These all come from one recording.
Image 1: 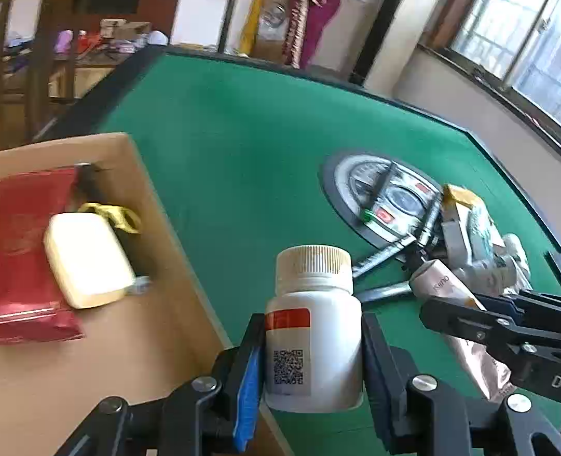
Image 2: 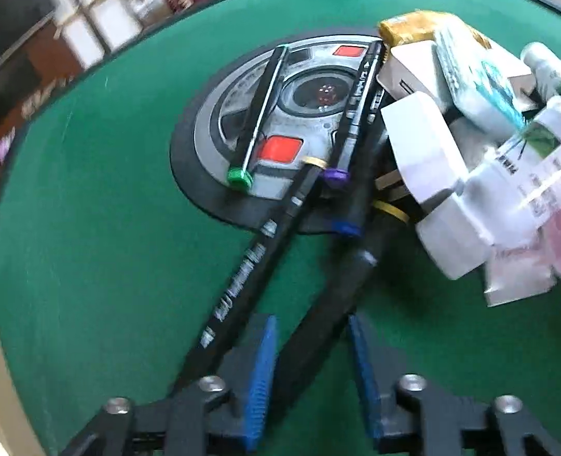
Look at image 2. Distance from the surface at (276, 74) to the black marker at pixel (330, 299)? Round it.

Estimated: 17 cm.

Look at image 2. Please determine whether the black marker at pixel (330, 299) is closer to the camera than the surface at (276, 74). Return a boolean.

true

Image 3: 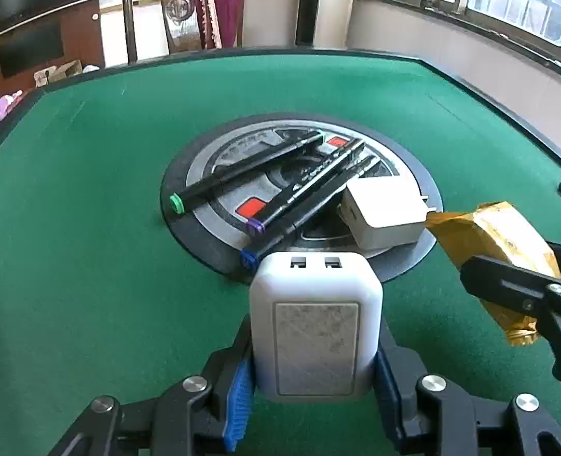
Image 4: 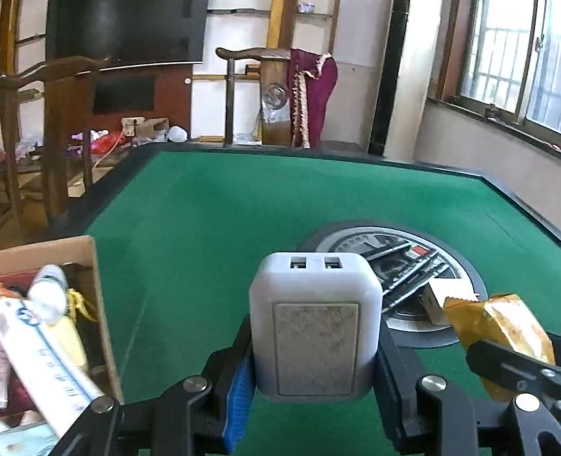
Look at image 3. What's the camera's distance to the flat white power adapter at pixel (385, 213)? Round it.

The flat white power adapter at pixel (385, 213) sits about 19 cm away.

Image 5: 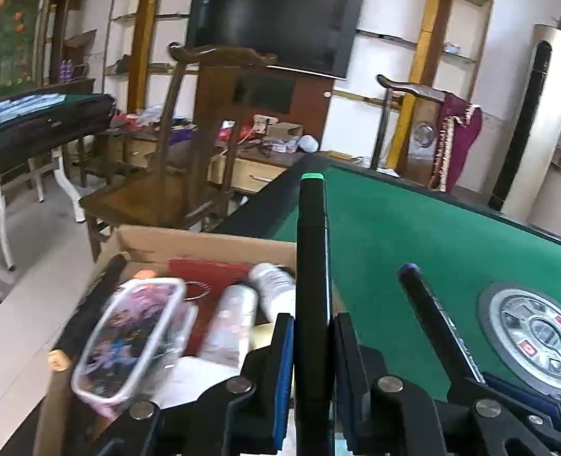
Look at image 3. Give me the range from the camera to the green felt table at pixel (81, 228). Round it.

It's 21 cm away.

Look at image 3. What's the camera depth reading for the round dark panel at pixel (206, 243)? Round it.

20 cm, roughly.

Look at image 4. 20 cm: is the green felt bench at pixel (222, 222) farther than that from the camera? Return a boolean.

true

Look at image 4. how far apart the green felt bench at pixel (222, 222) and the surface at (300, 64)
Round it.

They're about 96 cm apart.

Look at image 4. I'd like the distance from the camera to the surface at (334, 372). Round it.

That's 8 cm.

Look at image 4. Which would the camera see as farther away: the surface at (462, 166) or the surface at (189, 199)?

The surface at (462, 166) is deeper.

